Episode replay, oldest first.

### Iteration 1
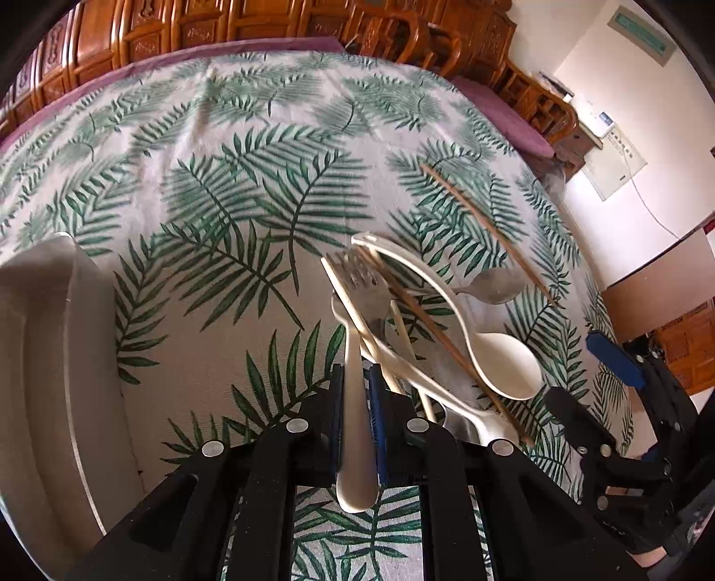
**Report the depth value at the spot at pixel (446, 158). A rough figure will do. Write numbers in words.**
twenty-eight centimetres

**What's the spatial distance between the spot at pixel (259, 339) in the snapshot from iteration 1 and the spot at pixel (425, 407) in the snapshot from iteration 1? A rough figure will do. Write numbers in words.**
eleven centimetres

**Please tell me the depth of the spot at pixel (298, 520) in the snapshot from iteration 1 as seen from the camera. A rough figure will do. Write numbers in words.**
twelve centimetres


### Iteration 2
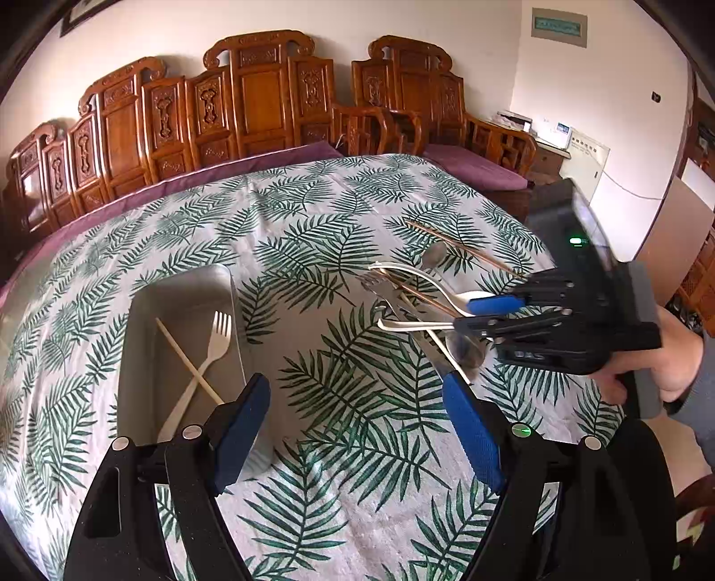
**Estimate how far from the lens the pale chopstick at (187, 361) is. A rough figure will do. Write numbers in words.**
twenty-three centimetres


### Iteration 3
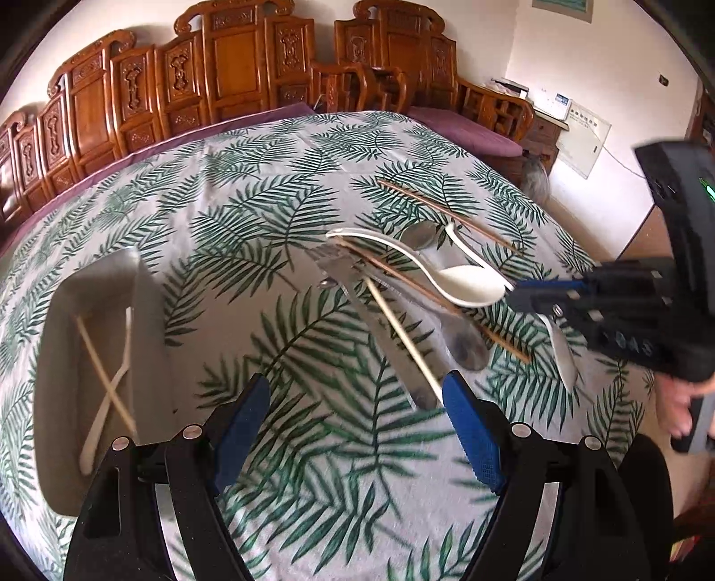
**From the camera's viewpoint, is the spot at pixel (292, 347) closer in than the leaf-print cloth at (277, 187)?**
yes


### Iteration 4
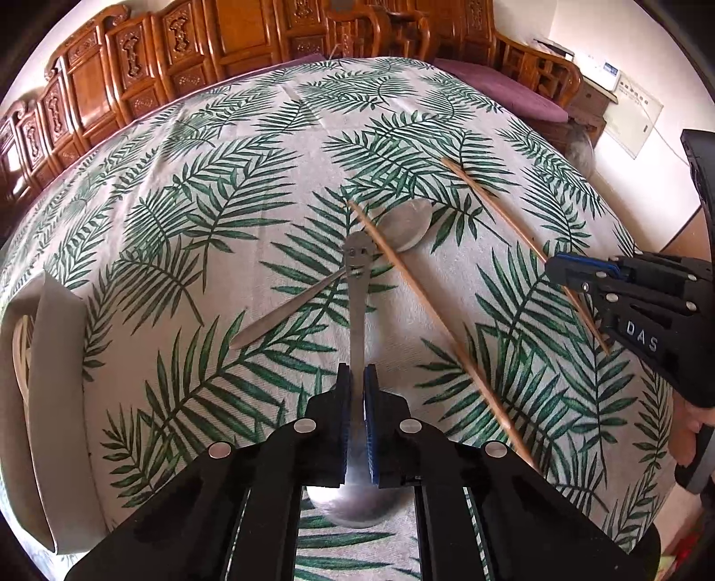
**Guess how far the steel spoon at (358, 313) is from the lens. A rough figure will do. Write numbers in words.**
fifteen centimetres

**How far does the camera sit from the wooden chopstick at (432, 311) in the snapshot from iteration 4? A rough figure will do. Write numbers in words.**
fifteen centimetres

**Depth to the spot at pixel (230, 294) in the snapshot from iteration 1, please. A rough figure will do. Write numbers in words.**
sixteen centimetres

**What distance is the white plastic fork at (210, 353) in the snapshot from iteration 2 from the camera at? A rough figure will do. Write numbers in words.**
twenty-five centimetres

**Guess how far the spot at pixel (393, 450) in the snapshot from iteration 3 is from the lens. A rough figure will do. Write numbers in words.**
sixteen centimetres

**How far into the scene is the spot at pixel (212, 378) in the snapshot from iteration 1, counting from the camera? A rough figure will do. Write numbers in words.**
fourteen centimetres

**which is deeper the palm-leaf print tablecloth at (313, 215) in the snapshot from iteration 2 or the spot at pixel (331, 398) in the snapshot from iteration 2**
the palm-leaf print tablecloth at (313, 215) in the snapshot from iteration 2

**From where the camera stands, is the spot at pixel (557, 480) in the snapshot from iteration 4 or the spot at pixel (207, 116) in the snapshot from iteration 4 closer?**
the spot at pixel (557, 480) in the snapshot from iteration 4

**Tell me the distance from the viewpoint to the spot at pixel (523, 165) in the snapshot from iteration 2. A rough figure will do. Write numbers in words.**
one hundred seven centimetres

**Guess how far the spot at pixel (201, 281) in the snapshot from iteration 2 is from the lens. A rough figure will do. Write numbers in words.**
twenty-seven centimetres

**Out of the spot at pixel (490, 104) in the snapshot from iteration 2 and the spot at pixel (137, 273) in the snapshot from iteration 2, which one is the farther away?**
the spot at pixel (490, 104) in the snapshot from iteration 2

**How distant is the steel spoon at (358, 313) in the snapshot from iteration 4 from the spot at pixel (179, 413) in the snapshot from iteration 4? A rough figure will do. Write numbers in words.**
twelve centimetres

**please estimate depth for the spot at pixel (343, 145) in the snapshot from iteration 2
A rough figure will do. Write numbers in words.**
one hundred six centimetres

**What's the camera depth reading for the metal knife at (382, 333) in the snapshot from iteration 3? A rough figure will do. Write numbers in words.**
twenty-one centimetres

